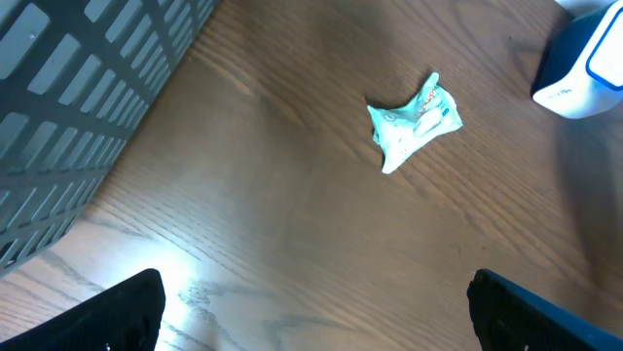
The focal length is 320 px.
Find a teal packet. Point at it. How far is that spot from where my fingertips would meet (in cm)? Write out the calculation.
Where the fingertips would meet: at (310, 288), depth: about 9.5 cm
Teal packet: at (410, 125), depth: about 36.1 cm
Forward = object depth - fingertip depth = 36.1 - 9.5 = 26.6 cm
Right of the fingertips: about 11.1 cm
Down from the fingertips: about -9.2 cm
Distance = sqrt(forward^2 + right^2 + down^2) = sqrt(26.6^2 + 11.1^2 + (-9.2)^2) = 30.3 cm
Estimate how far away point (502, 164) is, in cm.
43.0
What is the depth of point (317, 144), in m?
0.369
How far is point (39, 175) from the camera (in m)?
0.175
